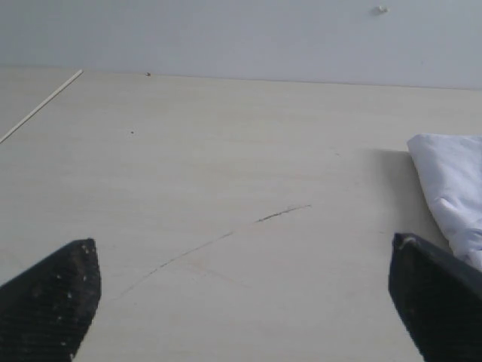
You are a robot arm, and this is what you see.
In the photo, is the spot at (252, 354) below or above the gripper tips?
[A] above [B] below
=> [B] below
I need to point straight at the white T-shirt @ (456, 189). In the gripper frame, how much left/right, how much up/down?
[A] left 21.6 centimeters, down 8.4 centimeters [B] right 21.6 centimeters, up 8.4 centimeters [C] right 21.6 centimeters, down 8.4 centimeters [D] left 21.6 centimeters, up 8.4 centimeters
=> [C] right 21.6 centimeters, down 8.4 centimeters
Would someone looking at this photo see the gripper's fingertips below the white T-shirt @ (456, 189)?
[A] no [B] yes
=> [B] yes
